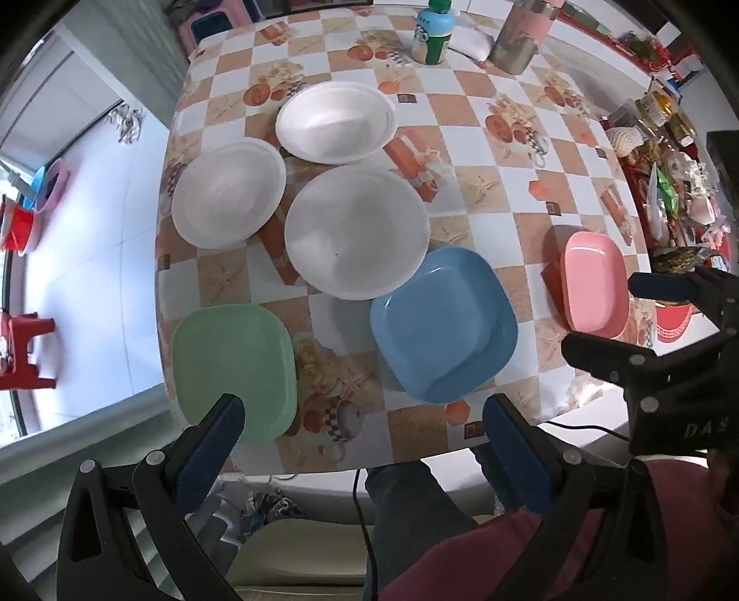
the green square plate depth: 0.261 metres.
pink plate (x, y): 596,282
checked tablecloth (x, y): 485,153
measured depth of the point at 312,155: 0.261 metres.
